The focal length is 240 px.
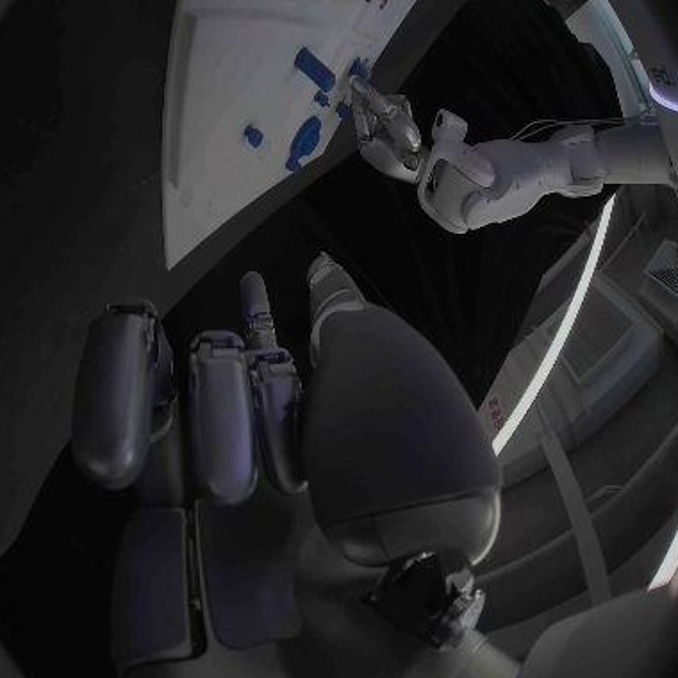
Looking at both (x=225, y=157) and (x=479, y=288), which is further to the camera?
(x=479, y=288)

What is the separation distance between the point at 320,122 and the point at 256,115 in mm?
180

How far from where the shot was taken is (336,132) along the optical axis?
45.2 cm

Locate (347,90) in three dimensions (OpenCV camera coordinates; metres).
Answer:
(0.020, -0.312, 0.300)

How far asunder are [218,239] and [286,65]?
9.17 inches

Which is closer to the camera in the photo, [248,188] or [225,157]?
[225,157]

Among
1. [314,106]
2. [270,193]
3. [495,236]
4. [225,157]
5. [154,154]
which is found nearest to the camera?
[154,154]

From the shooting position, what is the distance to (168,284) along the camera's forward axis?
260 millimetres

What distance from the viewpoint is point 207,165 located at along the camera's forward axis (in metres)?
0.158

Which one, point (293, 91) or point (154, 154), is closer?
point (154, 154)

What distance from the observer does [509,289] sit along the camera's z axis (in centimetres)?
103.0

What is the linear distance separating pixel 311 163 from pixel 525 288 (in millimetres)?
1212

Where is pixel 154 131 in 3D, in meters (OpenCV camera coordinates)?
(-0.124, -0.114, 0.108)

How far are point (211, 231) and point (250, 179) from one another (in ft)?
0.244

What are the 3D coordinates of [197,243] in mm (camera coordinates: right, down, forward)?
(-173, -94, 254)

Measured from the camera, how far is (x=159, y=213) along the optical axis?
16.8 cm

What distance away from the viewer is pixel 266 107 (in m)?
0.171

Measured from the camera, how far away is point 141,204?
14.0 cm

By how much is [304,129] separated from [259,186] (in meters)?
0.093

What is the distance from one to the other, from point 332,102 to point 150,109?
0.986ft

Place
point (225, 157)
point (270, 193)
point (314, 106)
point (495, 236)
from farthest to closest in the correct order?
point (495, 236) > point (270, 193) > point (314, 106) > point (225, 157)

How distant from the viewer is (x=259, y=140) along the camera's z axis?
6.88 inches

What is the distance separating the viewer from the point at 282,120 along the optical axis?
210 millimetres
